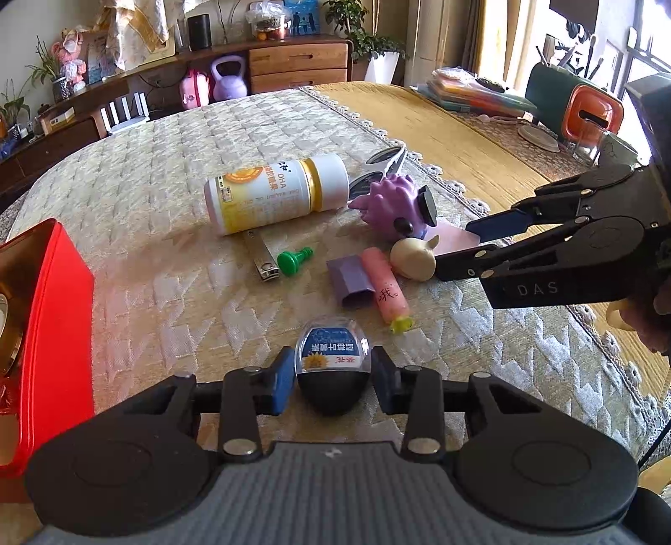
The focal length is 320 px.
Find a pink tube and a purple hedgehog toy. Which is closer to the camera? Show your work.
Pink tube: pixel (394, 309), depth ≈ 17.5 cm
Purple hedgehog toy: pixel (397, 208), depth ≈ 19.6 cm
Compare the depths: 17.5 < 19.6
Closer: pink tube
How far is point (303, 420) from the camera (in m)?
0.143
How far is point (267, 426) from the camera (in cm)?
14.2
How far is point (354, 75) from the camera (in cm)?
141.1
